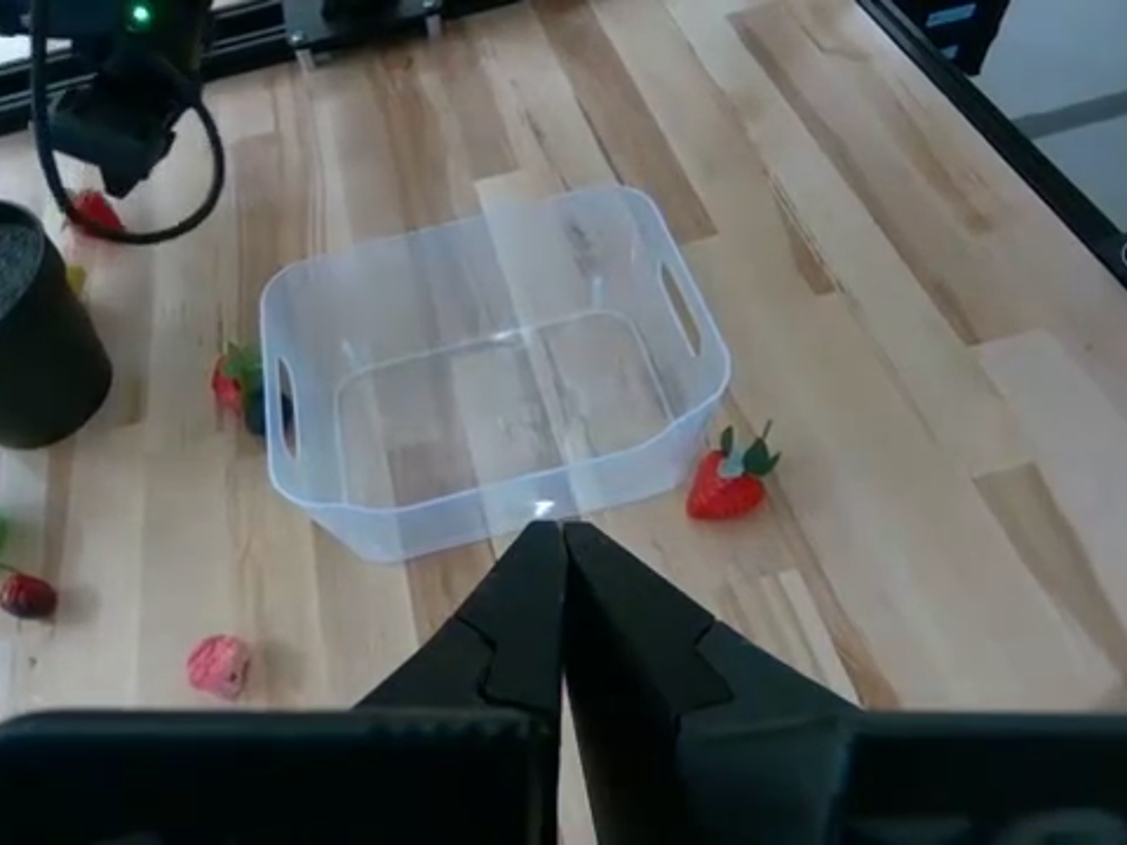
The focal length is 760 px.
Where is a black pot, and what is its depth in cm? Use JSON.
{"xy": [19, 386], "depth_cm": 38.5}
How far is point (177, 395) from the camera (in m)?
0.437
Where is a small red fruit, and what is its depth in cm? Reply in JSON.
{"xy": [31, 599], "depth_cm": 36.3}
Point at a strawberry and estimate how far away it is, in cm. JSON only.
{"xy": [729, 491], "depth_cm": 34.5}
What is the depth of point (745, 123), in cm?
50.0
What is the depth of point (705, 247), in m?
0.445
